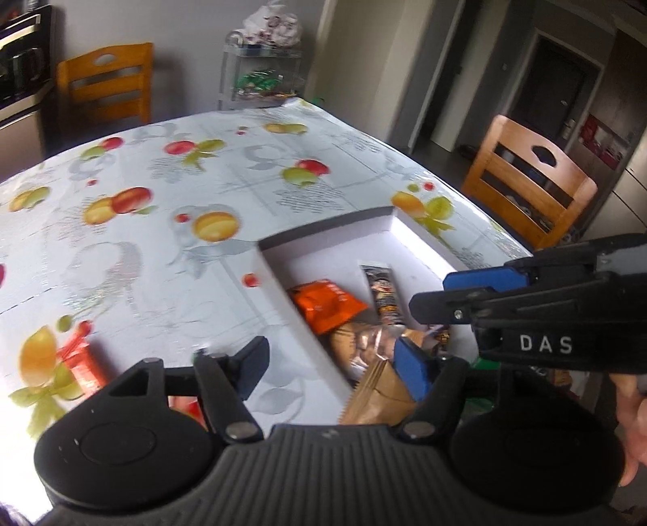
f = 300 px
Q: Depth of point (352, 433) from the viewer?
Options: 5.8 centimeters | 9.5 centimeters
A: 5.8 centimeters
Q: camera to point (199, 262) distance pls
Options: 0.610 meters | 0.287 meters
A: 0.287 meters
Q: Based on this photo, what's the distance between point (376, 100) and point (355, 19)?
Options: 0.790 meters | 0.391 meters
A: 0.790 meters
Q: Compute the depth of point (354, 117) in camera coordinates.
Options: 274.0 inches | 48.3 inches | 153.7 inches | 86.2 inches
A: 86.2 inches
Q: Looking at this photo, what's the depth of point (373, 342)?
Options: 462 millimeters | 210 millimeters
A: 210 millimeters
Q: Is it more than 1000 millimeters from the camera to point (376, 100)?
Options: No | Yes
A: Yes
